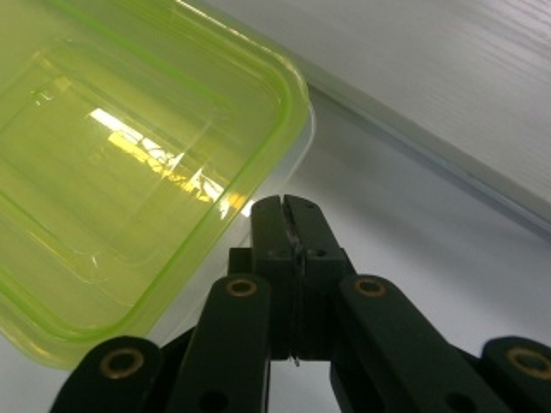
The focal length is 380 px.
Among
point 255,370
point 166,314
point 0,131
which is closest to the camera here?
point 255,370

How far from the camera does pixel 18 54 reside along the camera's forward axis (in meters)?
0.176

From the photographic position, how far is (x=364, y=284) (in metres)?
0.076

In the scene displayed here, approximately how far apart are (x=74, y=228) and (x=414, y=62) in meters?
0.161

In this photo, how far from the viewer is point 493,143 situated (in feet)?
0.503

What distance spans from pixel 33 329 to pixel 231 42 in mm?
143

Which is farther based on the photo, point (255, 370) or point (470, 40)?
point (470, 40)

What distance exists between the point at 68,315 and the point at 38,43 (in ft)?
0.447

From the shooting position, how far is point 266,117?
17.1cm

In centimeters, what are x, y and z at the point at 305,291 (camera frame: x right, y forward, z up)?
(0.6, 7.9, -1.8)

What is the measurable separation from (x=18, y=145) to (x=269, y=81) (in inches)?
4.67

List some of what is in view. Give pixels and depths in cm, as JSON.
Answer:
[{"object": "green-lidded container", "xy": [71, 155], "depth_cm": 16.2}]

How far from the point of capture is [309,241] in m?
0.086

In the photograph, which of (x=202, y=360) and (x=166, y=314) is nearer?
(x=202, y=360)

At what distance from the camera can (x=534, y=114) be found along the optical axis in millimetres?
158

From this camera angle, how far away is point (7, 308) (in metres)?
0.128

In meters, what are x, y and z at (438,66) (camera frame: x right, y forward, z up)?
(0.069, 0.164, 0.060)

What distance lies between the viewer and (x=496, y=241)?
15.7 cm
